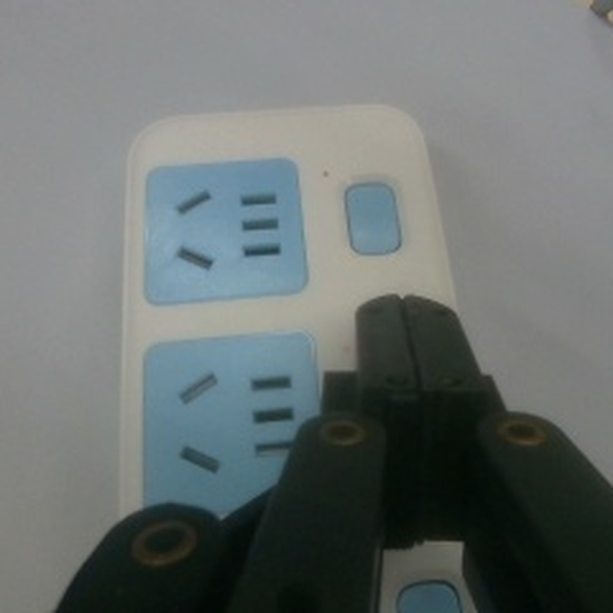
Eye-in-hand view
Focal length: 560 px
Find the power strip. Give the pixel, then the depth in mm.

[246, 256], 120 mm

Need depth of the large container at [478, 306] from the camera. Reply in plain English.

I can't spot any large container.

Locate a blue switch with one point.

[374, 218]

